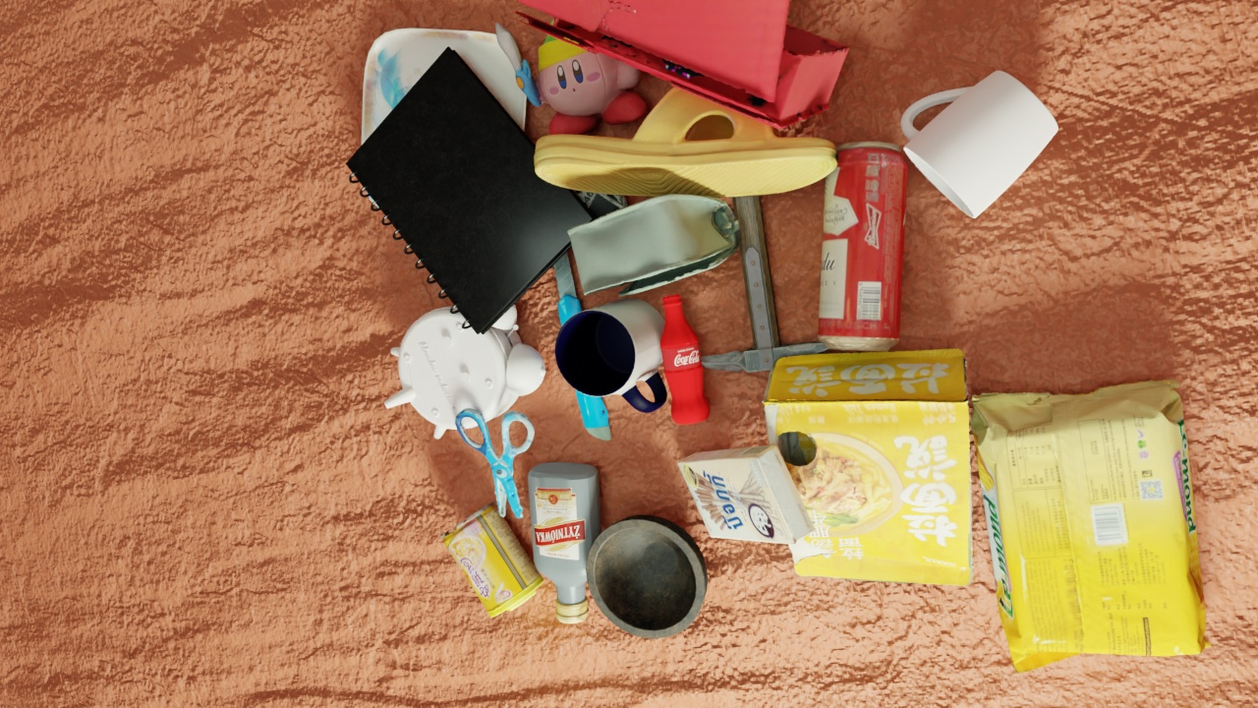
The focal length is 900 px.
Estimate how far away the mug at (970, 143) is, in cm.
72.3
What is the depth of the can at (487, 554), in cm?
95.1
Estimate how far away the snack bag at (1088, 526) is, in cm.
74.0
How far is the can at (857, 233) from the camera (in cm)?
75.5
